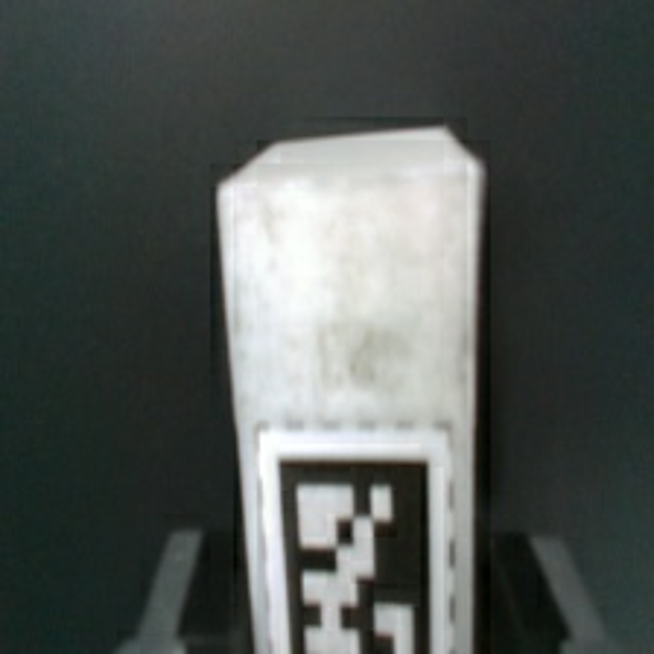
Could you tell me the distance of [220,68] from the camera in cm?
8.5

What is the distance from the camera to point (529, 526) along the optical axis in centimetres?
9.0

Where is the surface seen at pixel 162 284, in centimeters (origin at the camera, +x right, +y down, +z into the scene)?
(-3.4, -0.4, 9.4)

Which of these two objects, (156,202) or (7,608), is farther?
(7,608)

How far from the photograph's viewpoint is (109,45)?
87 millimetres

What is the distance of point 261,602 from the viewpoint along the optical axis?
66 millimetres

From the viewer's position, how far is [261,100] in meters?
0.085

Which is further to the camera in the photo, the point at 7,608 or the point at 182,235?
the point at 7,608

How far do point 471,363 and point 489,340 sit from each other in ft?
0.109

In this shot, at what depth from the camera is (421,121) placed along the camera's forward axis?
0.081 metres

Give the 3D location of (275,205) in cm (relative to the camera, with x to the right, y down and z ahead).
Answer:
(-0.7, -0.8, 5.5)

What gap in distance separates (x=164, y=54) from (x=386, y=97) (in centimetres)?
4.1

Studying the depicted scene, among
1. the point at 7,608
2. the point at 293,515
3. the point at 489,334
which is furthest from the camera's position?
the point at 7,608

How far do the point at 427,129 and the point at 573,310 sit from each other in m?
0.032

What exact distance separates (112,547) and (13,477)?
1.01 inches

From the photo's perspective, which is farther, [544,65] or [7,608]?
[7,608]

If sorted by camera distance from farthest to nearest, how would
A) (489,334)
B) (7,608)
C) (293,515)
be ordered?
1. (7,608)
2. (489,334)
3. (293,515)

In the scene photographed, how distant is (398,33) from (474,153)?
0.018m

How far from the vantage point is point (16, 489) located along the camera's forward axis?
0.356 feet

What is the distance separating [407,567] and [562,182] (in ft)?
0.153

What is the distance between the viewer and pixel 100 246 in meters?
0.095

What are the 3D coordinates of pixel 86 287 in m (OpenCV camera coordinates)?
(-0.051, -0.004, 0.097)

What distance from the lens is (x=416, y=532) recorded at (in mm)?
60
